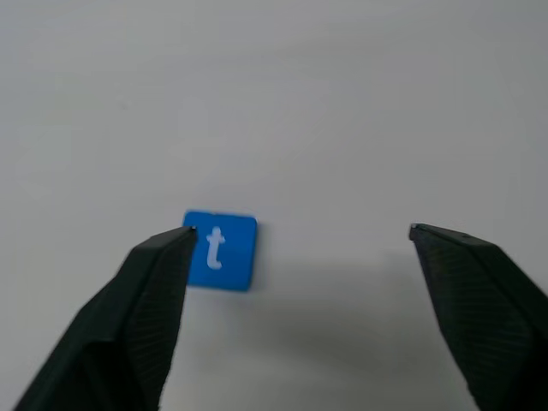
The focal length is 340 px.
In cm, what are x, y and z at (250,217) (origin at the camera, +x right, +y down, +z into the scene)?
(-0.8, 0.5, 13.3)

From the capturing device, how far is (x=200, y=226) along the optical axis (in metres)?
0.131

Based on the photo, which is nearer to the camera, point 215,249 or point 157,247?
point 157,247

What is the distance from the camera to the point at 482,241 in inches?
3.10

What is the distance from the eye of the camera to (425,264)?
95 mm

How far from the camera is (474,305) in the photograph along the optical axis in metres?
0.071

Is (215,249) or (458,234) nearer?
(458,234)

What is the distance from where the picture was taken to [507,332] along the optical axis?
62 mm

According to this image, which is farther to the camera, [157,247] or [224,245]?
[224,245]

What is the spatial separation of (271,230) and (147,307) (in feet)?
0.256

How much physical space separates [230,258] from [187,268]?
1.28 inches

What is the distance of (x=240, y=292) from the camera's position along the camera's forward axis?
0.422ft

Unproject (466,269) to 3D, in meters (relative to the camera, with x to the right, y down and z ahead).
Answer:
(0.044, 0.014, 0.075)

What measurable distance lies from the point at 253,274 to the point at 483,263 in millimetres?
81

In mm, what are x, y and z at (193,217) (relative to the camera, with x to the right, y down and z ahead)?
(-30, 5, 132)

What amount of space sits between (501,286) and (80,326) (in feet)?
0.261

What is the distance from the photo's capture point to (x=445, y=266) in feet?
0.275

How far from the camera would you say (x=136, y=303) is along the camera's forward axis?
63mm

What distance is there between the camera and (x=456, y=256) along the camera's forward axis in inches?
3.11
